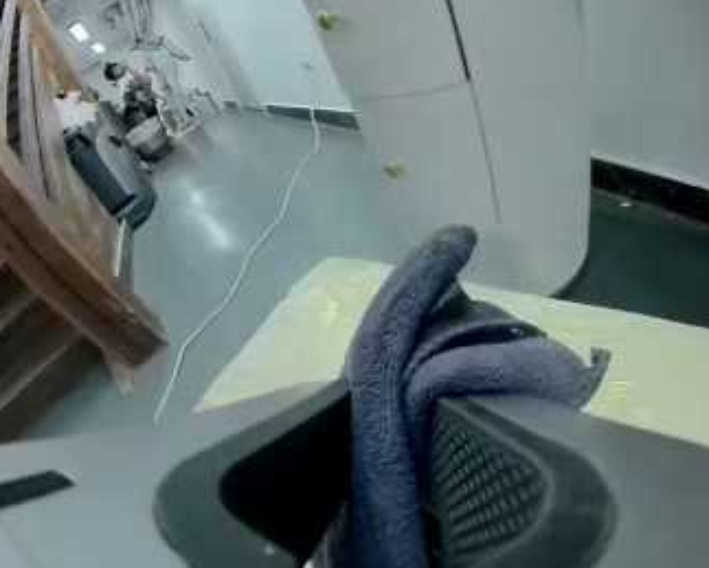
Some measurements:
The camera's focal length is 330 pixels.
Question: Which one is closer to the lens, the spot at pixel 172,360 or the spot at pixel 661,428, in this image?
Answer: The spot at pixel 661,428

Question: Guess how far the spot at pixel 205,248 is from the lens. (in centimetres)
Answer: About 135.5 centimeters

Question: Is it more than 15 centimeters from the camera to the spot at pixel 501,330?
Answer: No

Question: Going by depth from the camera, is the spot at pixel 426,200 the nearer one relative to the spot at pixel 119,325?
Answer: Yes

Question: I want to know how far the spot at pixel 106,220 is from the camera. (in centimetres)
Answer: About 154.4 centimeters

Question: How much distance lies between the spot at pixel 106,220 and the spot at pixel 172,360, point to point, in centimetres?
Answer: About 110.3 centimeters

